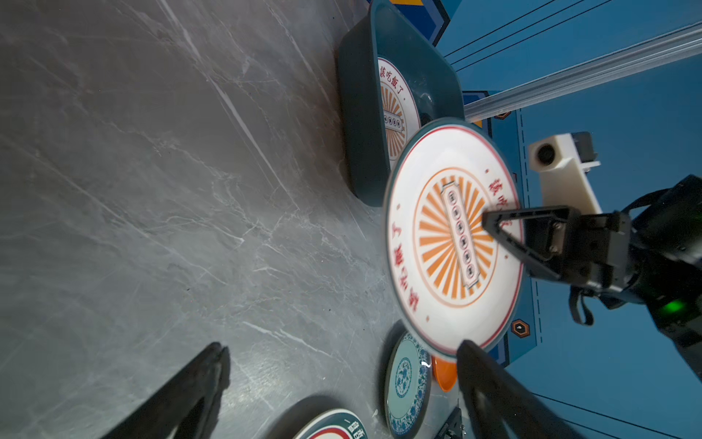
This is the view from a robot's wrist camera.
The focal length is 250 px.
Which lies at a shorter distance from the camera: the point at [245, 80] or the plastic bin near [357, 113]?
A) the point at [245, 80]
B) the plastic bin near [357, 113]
A

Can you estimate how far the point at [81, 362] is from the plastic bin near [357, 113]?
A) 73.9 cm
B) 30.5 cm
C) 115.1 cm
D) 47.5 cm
B

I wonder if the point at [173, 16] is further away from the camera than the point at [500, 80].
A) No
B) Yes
A

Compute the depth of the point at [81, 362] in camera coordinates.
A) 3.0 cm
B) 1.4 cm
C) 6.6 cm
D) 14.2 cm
D

